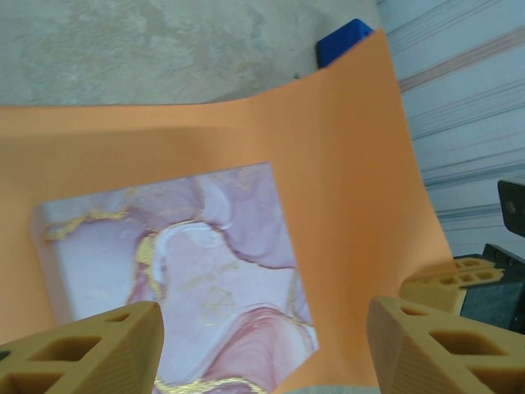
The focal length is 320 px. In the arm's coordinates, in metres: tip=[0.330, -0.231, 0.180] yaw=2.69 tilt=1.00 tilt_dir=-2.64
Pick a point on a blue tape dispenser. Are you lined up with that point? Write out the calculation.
Blue tape dispenser: at (343, 40)
Spot straight below the gripper: (94, 299)
Gap right in the picture ≈ 0.237 m
Gap up in the picture ≈ 0.322 m
Picture right, in the arm's axes = (cos(yaw), sin(yaw)) = (cos(2.69), sin(2.69)) = (-0.900, 0.436)
Picture up, in the arm's axes = (-sin(yaw), cos(yaw)) = (-0.436, -0.900)
Move = gap right * picture right + gap up * picture up = 0.237 * (-0.900, 0.436) + 0.322 * (-0.436, -0.900) = (-0.354, -0.186) m
Goal = tip + move = (0.330, -0.231) + (-0.354, -0.186) = (-0.024, -0.417) m
Length of the move = sqrt((-0.354)^2 + (-0.186)^2) = 0.400 m
Lined up (within 0.02 m)? 0.400 >= 0.02, so no
